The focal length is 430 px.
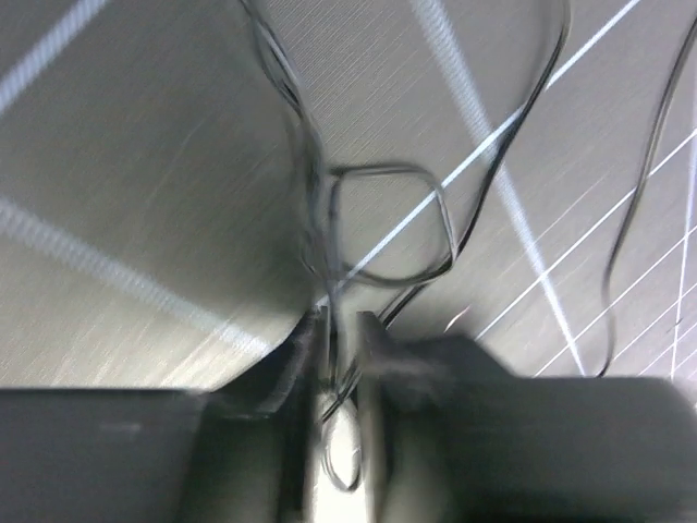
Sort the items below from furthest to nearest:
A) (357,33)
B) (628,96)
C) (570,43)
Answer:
(628,96), (570,43), (357,33)

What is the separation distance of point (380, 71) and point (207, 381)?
116 mm

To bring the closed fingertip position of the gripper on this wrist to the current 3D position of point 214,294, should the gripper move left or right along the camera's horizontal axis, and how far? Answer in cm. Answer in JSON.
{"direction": "left", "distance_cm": 3.8}

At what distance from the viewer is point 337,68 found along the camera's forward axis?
4.37 inches

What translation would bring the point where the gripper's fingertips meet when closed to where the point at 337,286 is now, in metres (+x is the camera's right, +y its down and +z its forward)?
(-0.001, -0.010, 0.006)

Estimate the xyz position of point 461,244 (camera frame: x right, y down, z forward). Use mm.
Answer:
(46, -8, 177)

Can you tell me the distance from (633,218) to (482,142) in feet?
0.480

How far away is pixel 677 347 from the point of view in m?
0.463

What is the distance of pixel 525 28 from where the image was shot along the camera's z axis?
0.434ft

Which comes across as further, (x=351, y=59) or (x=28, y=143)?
(x=351, y=59)

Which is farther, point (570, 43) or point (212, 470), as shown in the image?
point (570, 43)

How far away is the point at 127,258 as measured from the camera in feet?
0.367

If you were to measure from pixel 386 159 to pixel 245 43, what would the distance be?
0.054m

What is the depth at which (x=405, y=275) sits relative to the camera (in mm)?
170

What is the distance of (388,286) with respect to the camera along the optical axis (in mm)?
169

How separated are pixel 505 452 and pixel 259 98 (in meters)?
0.099

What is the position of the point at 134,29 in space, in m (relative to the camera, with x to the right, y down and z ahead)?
(-0.044, -0.048, 0.086)

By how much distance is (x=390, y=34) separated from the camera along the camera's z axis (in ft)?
0.369

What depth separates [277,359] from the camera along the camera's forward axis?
0.095 meters

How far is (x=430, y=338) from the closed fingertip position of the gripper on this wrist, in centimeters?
7.3

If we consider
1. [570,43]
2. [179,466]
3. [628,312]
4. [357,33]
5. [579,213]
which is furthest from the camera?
[628,312]

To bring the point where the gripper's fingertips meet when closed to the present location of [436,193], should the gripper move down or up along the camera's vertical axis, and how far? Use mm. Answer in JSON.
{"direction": "up", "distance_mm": 43}

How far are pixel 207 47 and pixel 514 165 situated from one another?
0.393ft

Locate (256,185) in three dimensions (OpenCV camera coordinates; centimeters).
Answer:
(-2.6, -2.2, 11.8)

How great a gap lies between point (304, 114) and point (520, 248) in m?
0.131

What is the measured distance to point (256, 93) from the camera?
105 millimetres

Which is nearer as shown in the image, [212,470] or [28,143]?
[212,470]
